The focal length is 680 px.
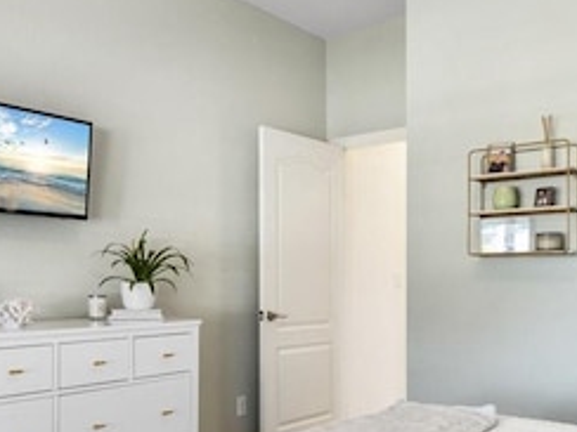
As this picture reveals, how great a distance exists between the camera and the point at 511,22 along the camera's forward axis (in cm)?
321

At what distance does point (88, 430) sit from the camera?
8.15 feet

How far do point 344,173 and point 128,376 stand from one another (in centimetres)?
236

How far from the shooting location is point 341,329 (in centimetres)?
443

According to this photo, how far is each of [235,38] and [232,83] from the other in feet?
0.87

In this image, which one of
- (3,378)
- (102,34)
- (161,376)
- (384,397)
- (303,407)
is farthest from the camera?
(384,397)

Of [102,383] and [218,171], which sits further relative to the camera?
[218,171]

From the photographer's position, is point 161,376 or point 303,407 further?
point 303,407

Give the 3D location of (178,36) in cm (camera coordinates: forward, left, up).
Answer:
(373, 60, 95)

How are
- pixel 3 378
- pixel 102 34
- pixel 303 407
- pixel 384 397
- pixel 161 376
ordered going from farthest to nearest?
pixel 384 397 > pixel 303 407 > pixel 102 34 > pixel 161 376 > pixel 3 378

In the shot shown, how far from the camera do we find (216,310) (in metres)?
3.79

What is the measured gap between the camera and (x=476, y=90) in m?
3.28

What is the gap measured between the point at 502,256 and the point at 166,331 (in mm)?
1537

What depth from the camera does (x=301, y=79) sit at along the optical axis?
4.52 m

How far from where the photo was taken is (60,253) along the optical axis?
3.08 meters

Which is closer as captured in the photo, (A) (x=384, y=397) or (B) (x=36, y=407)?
(B) (x=36, y=407)

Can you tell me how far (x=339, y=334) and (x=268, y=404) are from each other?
0.81 m

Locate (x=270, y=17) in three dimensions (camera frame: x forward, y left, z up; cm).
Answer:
(432, 12, 120)

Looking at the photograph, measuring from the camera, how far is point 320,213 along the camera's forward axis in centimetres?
431

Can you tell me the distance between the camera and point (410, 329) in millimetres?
3395

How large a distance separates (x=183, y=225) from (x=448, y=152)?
56.2 inches

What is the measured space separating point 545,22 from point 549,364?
1.51 meters

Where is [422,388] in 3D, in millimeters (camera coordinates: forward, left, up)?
(3309, -660, -866)
